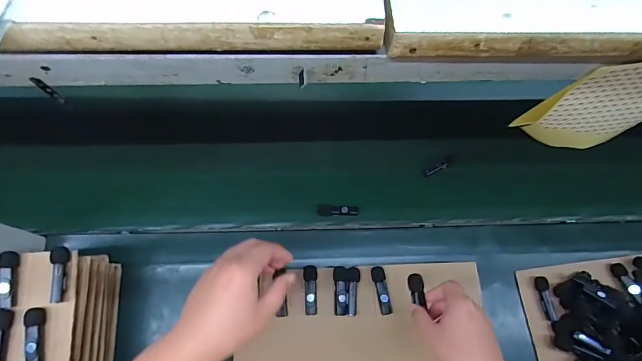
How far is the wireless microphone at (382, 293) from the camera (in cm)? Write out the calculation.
Edge pixels: (376, 266), (387, 314)
Actual size across the view ≈ 7.1 cm
Apparent size = √((387 - 376)² + (314 - 266)²) = 49 px
Focal length ≈ 380 px
Depth = focal length · actual size / apparent size = 380 · 7.1 / 49 = 55.1 cm
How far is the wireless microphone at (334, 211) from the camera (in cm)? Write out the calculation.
Edge pixels: (316, 210), (358, 210)
Actual size across the view ≈ 6.9 cm
Apparent size = 358 - 316 = 42 px
Depth = focal length · actual size / apparent size = 380 · 6.9 / 42 = 62.4 cm
